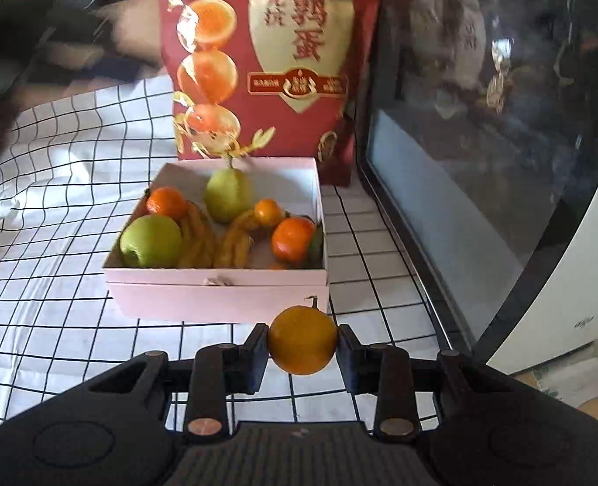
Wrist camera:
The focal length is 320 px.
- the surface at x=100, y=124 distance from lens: 44.3 cm
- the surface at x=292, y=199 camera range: 41.5 cm
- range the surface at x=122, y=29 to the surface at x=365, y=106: 37.8 cm
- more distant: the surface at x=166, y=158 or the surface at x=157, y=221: the surface at x=166, y=158
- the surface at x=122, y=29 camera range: 35.4 cm
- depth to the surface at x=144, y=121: 45.5 cm
